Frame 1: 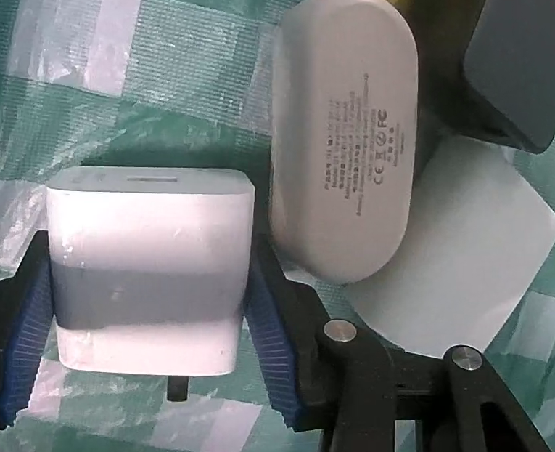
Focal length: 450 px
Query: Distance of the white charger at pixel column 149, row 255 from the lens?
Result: 10.6 cm
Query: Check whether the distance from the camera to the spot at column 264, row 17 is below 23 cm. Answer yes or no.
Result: yes
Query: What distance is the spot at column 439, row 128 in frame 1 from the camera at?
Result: 14.1 cm
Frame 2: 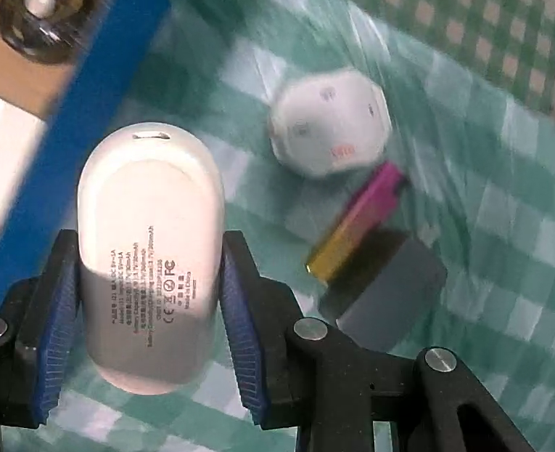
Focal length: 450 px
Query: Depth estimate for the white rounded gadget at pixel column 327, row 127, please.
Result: 23.9 cm
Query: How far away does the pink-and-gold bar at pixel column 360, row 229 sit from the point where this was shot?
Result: 26.4 cm
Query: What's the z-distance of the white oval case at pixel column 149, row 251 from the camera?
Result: 9.1 cm
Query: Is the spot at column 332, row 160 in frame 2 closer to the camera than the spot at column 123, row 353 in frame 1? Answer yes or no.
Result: no
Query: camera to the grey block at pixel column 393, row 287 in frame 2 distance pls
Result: 24.1 cm
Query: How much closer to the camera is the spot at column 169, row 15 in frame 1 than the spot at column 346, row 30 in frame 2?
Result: 14.3 cm
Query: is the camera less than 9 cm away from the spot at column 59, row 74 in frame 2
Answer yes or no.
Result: no
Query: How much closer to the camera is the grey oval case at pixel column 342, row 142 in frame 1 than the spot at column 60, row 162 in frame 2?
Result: 6.3 cm
